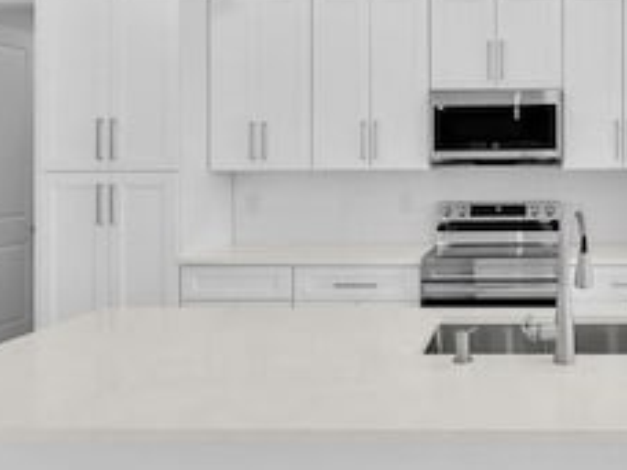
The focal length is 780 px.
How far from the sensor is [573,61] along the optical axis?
380cm

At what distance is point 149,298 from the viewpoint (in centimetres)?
419

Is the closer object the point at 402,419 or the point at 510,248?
the point at 402,419

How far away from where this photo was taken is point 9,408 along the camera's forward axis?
67.1 inches

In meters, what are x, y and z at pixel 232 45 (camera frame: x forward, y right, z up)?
(4.27, -0.39, 1.01)

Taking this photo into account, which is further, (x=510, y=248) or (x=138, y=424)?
(x=510, y=248)

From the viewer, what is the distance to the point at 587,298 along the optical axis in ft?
12.0

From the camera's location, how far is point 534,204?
4231 mm

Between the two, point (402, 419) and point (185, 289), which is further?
point (185, 289)

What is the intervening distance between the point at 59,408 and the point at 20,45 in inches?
188

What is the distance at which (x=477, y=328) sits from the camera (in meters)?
2.21

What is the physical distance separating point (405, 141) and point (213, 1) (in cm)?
126

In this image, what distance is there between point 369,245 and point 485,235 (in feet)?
2.18

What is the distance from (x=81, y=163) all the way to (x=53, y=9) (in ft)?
2.54

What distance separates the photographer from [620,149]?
3792 mm

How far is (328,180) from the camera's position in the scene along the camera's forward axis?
4.58m

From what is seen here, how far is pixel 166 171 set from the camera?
4134 mm

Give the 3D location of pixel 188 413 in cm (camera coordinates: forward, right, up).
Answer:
(161, -21, -32)

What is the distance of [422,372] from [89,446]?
28.1 inches

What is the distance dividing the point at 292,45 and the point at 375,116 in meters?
0.57

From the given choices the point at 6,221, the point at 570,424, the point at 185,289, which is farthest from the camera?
the point at 6,221

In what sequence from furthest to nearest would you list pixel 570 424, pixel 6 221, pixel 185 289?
pixel 6 221 → pixel 185 289 → pixel 570 424

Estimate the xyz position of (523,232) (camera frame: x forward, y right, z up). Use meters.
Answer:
(4.17, 1.16, 0.01)
